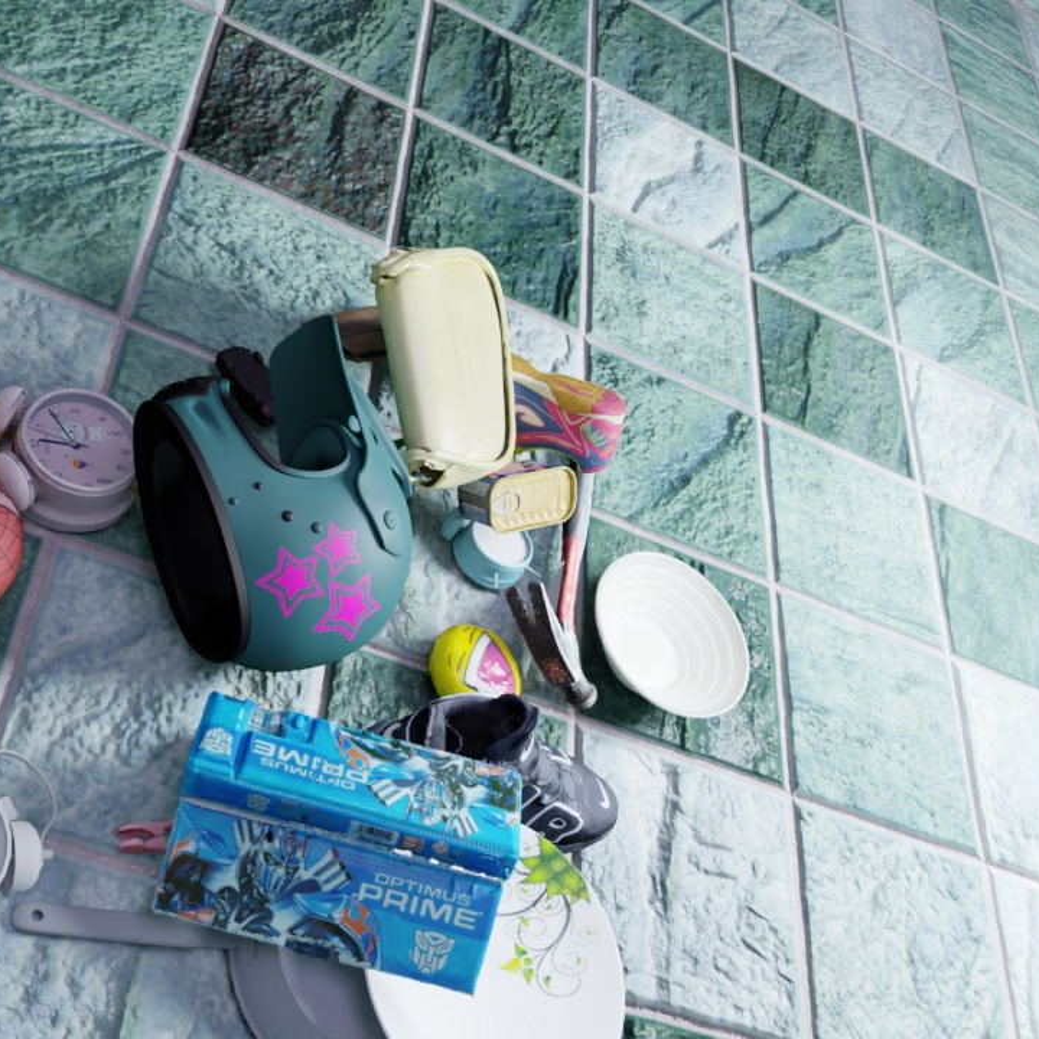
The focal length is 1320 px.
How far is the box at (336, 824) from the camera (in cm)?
94.0
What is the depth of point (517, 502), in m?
1.20
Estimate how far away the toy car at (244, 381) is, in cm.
123.6
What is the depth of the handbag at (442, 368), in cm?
119.7
